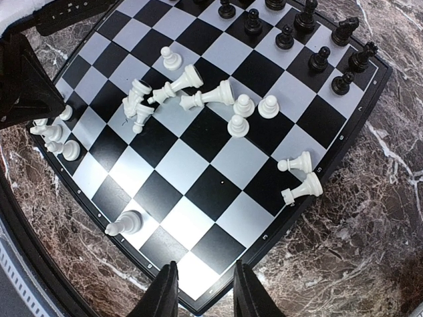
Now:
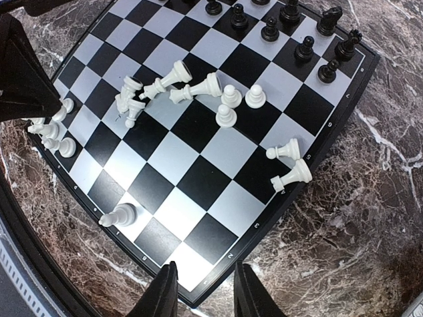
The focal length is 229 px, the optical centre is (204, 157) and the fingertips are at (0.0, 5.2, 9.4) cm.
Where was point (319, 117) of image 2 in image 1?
[331, 129]
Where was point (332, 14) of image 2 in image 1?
[348, 24]
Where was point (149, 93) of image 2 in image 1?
[158, 98]
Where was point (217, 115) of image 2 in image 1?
[229, 125]
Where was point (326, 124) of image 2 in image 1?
[338, 137]
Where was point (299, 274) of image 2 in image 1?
[304, 284]
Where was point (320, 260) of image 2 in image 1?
[324, 271]
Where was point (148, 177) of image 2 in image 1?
[156, 184]
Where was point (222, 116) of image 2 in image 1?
[235, 126]
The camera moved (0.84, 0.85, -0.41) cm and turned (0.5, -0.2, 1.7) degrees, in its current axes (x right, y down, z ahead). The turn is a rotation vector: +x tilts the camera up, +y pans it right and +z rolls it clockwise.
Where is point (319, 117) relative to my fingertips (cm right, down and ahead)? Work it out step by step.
Same point in image 1: (331, 129)
Lens distortion: too large to triangulate
Depth ~ 16.2 cm
Right of the camera ~ 8.9 cm
Down from the camera ~ -3.2 cm
Offset = (right, down, depth) - fingertips = (8.9, -3.2, 16.2) - (0.0, 5.2, 9.4) = (8.9, -8.4, 6.8) cm
Between the fingers? no
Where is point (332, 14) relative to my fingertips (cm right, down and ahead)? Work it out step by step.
Same point in image 1: (348, 24)
Lens distortion: too large to triangulate
Depth ~ 13.9 cm
Right of the camera ~ 10.2 cm
Down from the camera ~ -11.5 cm
Offset = (right, down, depth) - fingertips = (10.2, -11.5, 13.9) - (0.0, 5.2, 9.4) = (10.2, -16.7, 4.5) cm
Between the fingers? no
